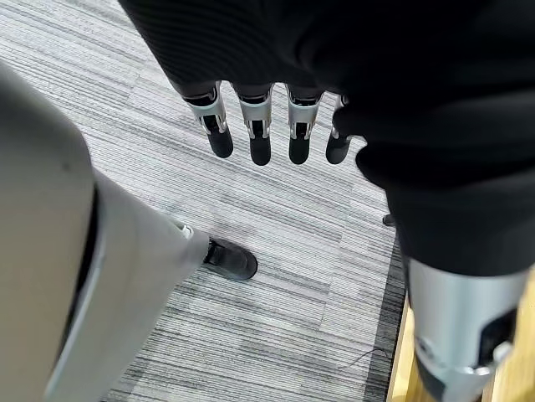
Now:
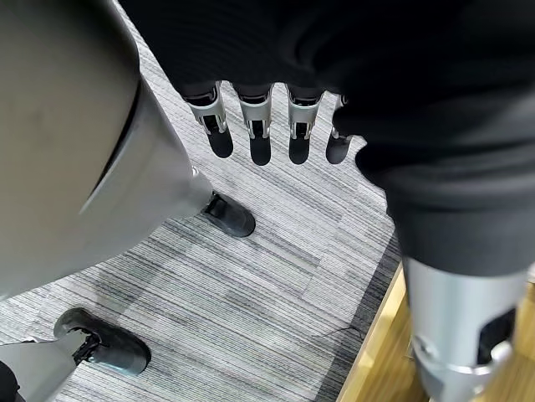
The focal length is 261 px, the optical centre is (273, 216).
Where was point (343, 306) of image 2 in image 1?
[362, 328]
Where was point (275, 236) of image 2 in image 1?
[279, 270]
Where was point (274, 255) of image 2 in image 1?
[283, 291]
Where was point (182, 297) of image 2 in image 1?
[194, 359]
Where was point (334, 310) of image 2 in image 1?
[355, 334]
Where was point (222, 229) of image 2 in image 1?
[224, 275]
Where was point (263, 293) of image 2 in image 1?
[279, 334]
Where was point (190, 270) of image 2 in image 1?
[197, 327]
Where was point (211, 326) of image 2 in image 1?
[230, 383]
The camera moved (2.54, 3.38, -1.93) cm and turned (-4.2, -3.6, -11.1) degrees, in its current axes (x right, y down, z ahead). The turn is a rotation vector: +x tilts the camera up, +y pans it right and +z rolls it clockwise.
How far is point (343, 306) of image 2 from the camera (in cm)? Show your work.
Same point in image 1: (362, 328)
Lens distortion: small
With the camera's turn undone = (362, 328) rotated by (4.2, 3.6, 11.1) degrees = (356, 324)
Shift in y = 324 - 306 = 18 px
Pixels from centre = 324 - 216 = 108 px
Depth = (focal length * move down - pixels from centre * move ahead) / shift = (261 * 3.38 - 108 * (-1.93)) / 18 = (882.18 - (-208.44)) / 18 = 1090.62 / 18 = 60.6 cm
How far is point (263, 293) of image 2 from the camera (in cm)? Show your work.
Same point in image 1: (279, 334)
Lens distortion: small
With the camera's turn undone = (279, 334) rotated by (4.2, 3.6, 11.1) degrees = (275, 312)
Shift in y = 312 - 293 = 19 px
Pixels from centre = 312 - 216 = 96 px
Depth = (focal length * move down - pixels from centre * move ahead) / shift = (261 * 3.38 - 96 * (-1.93)) / 19 = (882.18 - (-185.28)) / 19 = 1067.46 / 19 = 56.2 cm
